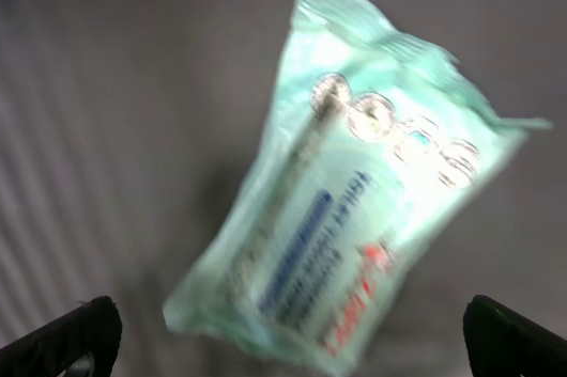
(1) Based on the wrist camera, what up or down move of the end effector aligns it with the teal packet? Roughly is fine. Write numbers in words.
Solution: Up: three centimetres.
(2) Measure the sideways offset of the teal packet from the jaws. Roughly is fine. Write numbers in words.
Solution: Right: three centimetres.
(3) Teleop check — nudging the hand 7 centimetres forward, would it still be short of the teal packet? Answer yes or no.
Solution: No.
